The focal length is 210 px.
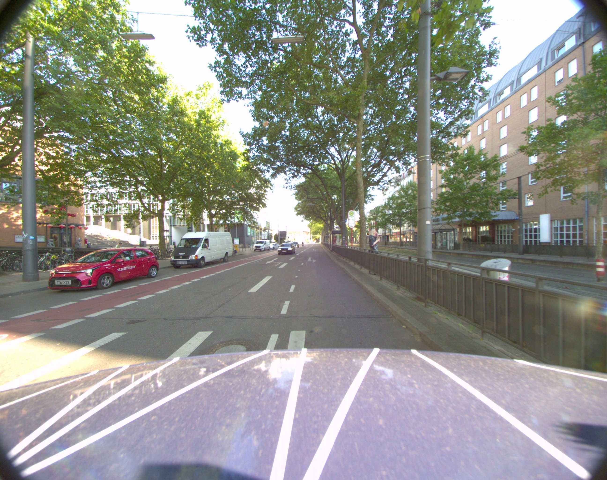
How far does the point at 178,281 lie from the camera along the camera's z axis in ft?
31.9

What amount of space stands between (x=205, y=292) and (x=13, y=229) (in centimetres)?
3742

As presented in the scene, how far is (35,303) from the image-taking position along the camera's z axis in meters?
6.58

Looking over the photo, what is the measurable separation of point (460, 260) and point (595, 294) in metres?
10.9

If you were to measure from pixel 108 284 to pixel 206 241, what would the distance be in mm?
7607

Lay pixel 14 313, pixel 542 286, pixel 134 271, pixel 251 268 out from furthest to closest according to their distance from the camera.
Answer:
1. pixel 251 268
2. pixel 134 271
3. pixel 542 286
4. pixel 14 313

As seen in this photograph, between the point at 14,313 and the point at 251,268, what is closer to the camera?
the point at 14,313

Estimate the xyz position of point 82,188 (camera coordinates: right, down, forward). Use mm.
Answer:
(-19240, -4637, 18412)

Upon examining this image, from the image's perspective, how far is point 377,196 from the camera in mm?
42805

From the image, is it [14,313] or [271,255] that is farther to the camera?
[271,255]

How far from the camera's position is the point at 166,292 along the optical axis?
302 inches

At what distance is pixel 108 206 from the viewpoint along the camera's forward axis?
62.3 feet

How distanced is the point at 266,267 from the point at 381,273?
8.70m

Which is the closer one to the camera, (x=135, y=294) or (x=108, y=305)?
(x=108, y=305)

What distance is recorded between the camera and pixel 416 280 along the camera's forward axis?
4.59 meters

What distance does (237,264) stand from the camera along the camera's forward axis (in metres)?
16.4

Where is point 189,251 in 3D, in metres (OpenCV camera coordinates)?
(-7.45, 0.56, 13.73)

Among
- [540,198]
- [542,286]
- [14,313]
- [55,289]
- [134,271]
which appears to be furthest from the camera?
[540,198]

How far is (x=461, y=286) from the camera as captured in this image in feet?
10.5

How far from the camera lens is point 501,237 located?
1333 inches

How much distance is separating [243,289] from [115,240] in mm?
57159

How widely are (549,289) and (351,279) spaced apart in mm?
6566

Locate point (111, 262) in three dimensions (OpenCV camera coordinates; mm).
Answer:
(-7431, 759, 8194)
